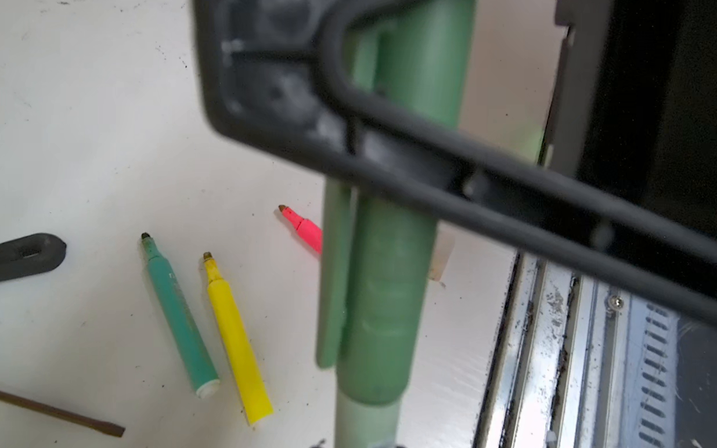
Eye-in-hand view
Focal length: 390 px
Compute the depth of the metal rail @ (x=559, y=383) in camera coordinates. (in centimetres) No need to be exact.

Close to 28 cm.

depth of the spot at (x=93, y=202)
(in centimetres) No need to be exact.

The depth is 30 cm.

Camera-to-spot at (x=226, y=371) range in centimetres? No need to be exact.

It's roughly 25 cm from the lens.

